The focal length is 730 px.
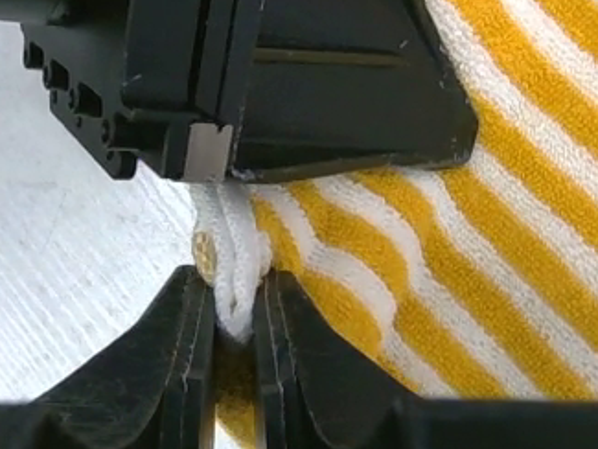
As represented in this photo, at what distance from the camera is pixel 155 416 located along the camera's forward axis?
0.072m

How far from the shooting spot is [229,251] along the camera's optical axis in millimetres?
134

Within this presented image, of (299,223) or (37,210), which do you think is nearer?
(299,223)

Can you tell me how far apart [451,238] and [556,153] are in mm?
32

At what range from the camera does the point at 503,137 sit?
0.179 meters

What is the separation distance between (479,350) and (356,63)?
86mm

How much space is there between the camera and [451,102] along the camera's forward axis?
165 millimetres

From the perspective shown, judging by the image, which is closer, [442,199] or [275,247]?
[275,247]

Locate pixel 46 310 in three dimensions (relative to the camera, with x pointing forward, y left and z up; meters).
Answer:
(0.235, 0.083, -0.028)

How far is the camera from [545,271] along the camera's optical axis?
18.2cm

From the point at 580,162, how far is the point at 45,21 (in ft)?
0.413

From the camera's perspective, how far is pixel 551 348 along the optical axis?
187mm

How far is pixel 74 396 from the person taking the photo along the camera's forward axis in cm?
7.9

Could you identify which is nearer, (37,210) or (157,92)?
(157,92)

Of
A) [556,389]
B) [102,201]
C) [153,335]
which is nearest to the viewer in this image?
[153,335]

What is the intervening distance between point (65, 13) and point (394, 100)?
7.1 cm

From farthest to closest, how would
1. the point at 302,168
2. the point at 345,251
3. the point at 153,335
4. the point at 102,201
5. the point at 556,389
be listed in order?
the point at 102,201 → the point at 556,389 → the point at 345,251 → the point at 302,168 → the point at 153,335

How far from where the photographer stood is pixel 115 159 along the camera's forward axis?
0.120m

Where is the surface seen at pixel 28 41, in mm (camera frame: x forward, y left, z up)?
(144, 56, 38)

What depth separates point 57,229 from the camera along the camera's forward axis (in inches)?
9.11

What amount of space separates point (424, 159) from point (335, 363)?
0.275 feet

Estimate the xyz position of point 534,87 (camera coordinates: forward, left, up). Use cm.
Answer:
(17.6, -5.6, 3.3)

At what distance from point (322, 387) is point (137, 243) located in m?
0.153
